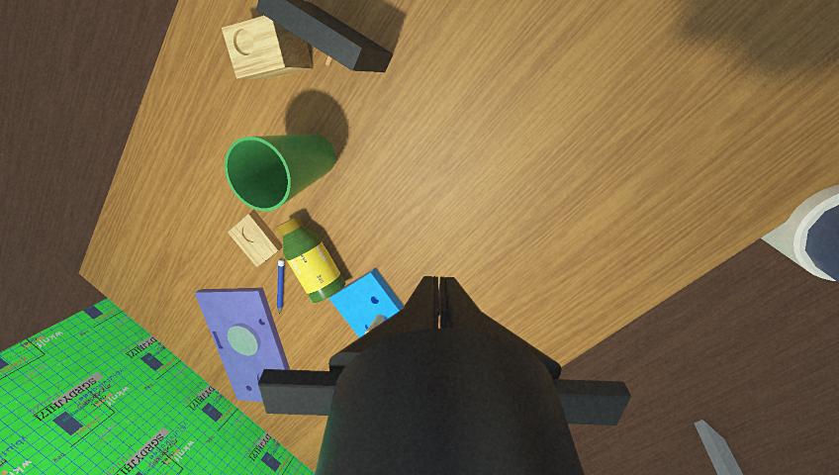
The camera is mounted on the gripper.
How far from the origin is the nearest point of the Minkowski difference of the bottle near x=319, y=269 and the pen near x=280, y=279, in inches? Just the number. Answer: 1.4
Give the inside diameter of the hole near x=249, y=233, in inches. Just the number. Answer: 1.0
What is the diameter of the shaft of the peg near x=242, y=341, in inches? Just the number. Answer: 2.1
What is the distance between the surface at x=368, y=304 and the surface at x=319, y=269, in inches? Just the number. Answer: 3.2
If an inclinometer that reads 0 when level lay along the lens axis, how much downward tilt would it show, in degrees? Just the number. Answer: 63
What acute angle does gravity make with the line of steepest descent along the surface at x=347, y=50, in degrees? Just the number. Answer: 90
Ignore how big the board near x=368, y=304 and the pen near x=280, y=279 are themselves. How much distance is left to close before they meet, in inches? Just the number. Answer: 3.0
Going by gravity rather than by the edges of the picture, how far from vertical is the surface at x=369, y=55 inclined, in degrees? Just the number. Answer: 0
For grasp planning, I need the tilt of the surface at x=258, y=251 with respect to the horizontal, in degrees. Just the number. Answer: 0
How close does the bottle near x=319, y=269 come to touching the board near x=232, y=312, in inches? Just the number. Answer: 3.8
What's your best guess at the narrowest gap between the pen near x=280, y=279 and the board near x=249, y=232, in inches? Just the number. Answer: 0.4
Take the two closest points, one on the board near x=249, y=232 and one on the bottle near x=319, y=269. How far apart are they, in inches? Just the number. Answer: 0.9
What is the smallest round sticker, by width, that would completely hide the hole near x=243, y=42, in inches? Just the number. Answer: 0.9
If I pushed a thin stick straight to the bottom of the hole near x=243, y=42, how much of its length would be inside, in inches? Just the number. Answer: 0.2
